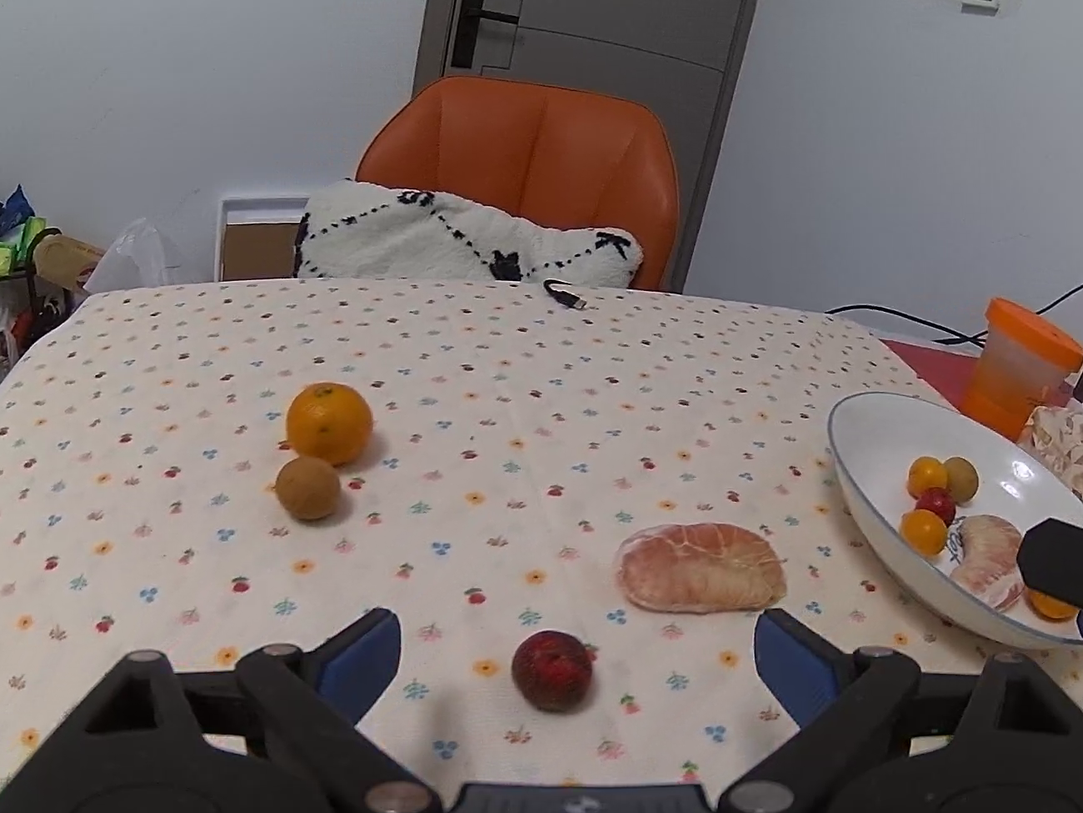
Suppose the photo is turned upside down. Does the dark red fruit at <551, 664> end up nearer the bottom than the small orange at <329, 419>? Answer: no
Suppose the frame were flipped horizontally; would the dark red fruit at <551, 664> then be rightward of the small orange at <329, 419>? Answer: no
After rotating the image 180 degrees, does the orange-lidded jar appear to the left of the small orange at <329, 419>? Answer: yes
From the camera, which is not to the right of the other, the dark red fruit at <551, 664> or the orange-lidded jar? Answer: the dark red fruit
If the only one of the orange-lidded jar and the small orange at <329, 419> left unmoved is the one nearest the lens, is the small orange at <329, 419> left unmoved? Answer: yes
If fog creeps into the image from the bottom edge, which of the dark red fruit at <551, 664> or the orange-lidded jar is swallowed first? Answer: the dark red fruit
